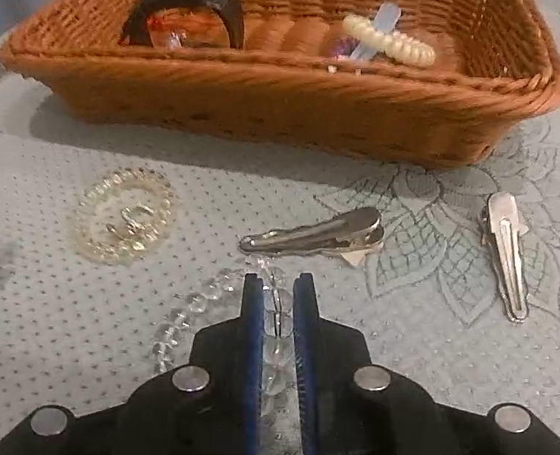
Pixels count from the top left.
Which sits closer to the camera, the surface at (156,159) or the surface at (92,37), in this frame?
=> surface at (156,159)
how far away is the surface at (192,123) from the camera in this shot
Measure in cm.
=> 23.0
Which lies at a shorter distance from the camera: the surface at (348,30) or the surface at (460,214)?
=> surface at (460,214)
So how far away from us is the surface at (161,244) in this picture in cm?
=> 18.9
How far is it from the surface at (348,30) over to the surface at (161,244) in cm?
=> 14.8
